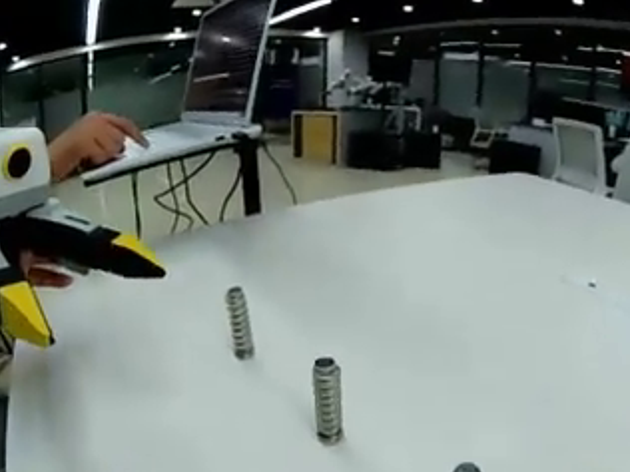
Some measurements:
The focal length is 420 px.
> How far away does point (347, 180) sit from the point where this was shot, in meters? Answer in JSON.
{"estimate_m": 4.887}
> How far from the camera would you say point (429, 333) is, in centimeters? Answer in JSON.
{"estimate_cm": 34.6}
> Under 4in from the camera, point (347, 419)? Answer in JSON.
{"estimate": false}
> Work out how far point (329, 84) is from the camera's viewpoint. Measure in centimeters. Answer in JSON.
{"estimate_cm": 604.9}
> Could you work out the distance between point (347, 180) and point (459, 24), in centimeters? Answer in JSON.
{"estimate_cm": 299.1}
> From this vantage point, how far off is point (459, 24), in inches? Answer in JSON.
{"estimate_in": 210.1}
